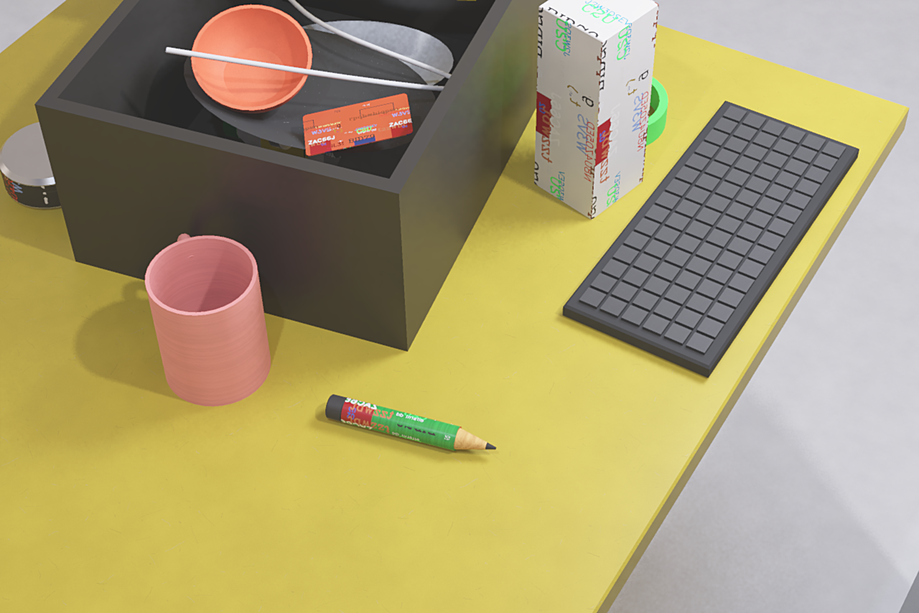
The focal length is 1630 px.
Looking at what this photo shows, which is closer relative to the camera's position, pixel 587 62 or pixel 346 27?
pixel 587 62

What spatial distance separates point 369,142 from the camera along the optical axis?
128.2cm

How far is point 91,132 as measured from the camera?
4.090ft

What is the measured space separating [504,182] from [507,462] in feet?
1.015

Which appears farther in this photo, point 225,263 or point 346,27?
point 346,27

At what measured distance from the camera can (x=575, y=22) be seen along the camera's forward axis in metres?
1.275

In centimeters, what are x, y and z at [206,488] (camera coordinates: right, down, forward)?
(-18.7, 13.4, 120.6)

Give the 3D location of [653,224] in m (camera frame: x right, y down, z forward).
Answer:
(0.163, -0.069, 1.368)

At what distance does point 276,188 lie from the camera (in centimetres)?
121.6

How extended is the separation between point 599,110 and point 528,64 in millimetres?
145

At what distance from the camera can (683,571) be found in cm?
206.8

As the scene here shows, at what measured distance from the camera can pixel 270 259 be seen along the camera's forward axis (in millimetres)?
1277

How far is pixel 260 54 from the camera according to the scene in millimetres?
1362

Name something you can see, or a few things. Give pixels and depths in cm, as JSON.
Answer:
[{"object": "card", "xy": [357, 124], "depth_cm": 130.1}]

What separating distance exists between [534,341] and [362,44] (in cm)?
31.5

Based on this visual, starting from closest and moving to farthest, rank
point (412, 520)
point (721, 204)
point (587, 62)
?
point (412, 520) → point (587, 62) → point (721, 204)

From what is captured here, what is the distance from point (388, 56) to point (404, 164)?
0.937 feet

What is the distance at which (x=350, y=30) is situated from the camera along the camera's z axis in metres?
1.559
